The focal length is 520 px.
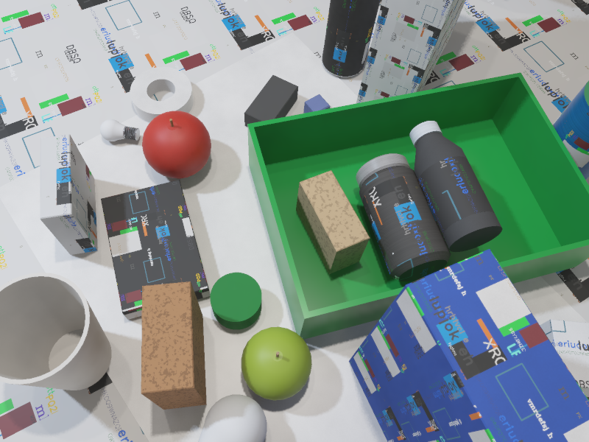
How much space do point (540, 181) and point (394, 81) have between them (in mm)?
190

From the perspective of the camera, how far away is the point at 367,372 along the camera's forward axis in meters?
0.434

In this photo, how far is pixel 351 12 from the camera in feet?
1.780

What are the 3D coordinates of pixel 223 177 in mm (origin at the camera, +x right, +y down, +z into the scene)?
(-77, -47, 561)

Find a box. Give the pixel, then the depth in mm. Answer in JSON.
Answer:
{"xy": [330, 222], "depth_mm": 475}

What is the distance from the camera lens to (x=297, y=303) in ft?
1.446

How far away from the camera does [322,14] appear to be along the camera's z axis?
2.236ft

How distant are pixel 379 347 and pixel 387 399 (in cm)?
5.6

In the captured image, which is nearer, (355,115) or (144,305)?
(144,305)

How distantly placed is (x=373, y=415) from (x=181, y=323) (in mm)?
196

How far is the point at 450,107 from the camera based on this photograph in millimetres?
567

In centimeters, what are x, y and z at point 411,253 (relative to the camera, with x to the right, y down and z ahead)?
(10.6, 3.0, 46.8)

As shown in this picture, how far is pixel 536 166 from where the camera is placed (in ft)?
1.819

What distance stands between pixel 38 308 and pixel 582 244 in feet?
1.552

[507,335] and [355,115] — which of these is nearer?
[507,335]

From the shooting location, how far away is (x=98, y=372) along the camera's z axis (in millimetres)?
441

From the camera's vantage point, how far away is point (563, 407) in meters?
0.266

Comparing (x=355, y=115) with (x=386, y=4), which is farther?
(x=355, y=115)
